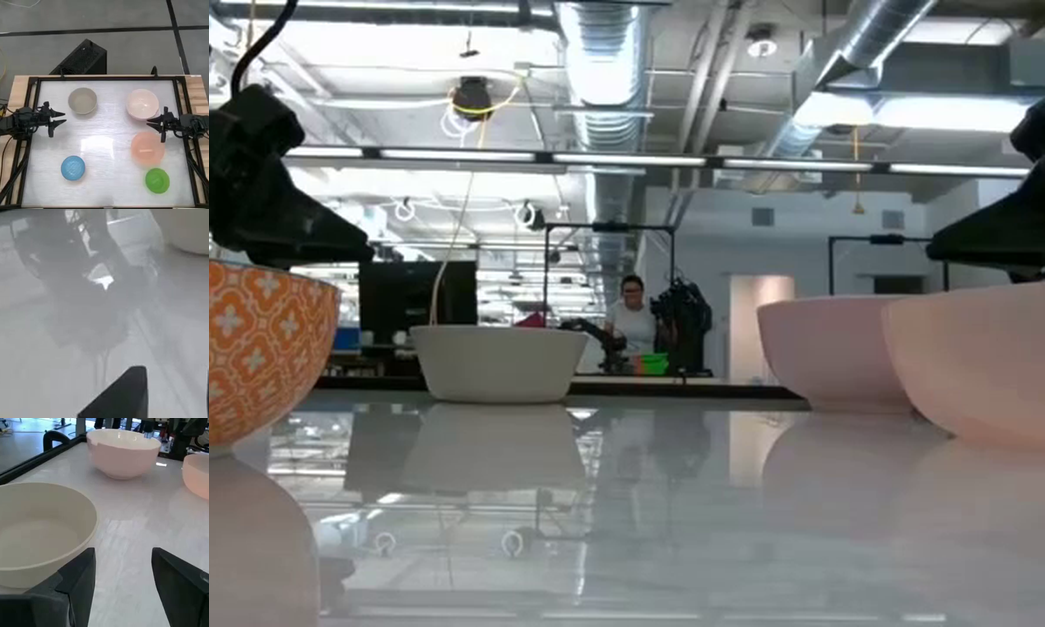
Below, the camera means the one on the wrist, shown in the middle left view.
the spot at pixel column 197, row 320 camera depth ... 32.2 cm
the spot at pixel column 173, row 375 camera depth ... 27.6 cm
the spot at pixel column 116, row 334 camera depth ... 32.4 cm
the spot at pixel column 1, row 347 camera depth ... 33.7 cm
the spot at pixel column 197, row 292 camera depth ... 35.5 cm
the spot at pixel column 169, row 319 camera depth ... 33.0 cm
